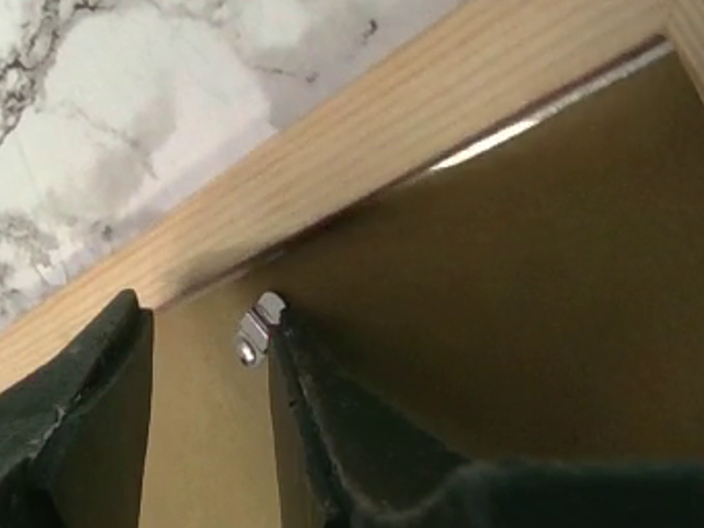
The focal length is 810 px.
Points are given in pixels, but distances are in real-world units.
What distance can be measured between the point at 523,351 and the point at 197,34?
0.09 meters

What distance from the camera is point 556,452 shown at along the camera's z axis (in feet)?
0.42

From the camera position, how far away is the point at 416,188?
0.12 m

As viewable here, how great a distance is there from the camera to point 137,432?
0.12 m

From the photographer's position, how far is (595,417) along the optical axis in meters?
0.12

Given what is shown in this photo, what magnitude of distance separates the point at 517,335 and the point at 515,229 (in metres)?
0.02

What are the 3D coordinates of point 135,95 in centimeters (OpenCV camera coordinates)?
(-4.9, -3.8, 17.8)

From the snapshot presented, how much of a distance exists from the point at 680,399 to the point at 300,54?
0.08m

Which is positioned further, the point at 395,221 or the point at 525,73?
the point at 395,221

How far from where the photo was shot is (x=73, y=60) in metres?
0.19

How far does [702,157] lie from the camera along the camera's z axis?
0.329 ft

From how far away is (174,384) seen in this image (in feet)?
0.60

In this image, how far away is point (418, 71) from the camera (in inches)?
4.40

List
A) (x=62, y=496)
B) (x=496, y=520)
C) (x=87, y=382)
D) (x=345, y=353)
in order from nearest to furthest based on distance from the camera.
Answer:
(x=496, y=520), (x=62, y=496), (x=87, y=382), (x=345, y=353)

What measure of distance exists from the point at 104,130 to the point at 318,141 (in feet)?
0.28

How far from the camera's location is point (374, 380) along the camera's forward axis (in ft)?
0.47

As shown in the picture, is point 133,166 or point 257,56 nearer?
point 257,56

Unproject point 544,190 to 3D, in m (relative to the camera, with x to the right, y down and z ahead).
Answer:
(0.025, -0.010, 0.113)

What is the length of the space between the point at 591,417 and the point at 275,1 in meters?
0.09

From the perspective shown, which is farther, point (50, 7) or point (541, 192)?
point (50, 7)

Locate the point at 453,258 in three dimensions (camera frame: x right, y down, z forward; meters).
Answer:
(0.015, -0.001, 0.126)

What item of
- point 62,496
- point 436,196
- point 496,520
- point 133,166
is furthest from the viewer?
point 133,166

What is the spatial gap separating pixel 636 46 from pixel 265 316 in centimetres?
8.2
